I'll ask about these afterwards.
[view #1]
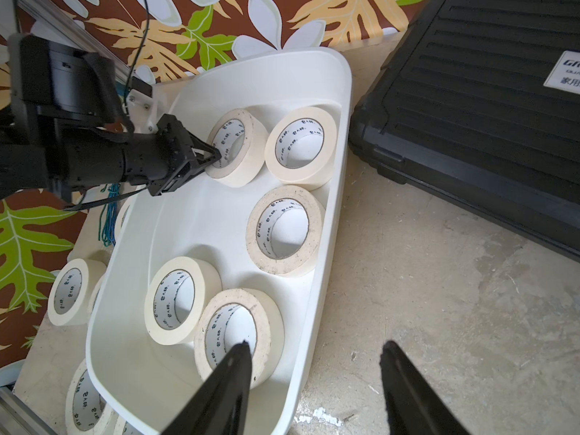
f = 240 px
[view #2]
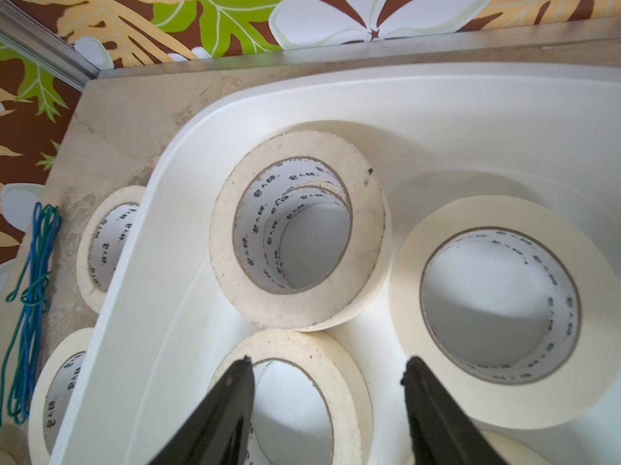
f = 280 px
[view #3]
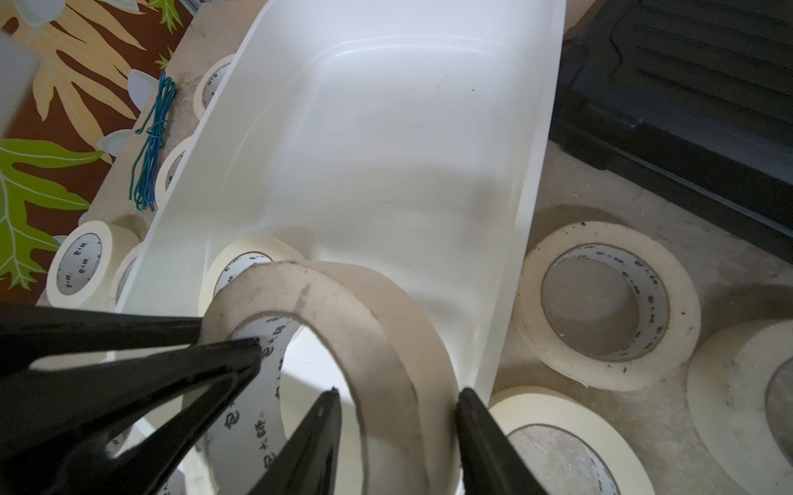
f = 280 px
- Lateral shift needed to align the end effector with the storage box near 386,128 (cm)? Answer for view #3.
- left by 1.3 cm
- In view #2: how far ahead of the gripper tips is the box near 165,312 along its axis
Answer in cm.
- 9.3 cm
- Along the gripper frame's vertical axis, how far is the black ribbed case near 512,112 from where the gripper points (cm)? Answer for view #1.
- up by 6.7 cm
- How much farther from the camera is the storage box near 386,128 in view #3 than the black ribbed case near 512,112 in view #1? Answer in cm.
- 10.7 cm
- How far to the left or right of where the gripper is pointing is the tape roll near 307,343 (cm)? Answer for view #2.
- left by 1.3 cm
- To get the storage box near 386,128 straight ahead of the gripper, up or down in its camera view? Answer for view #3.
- up
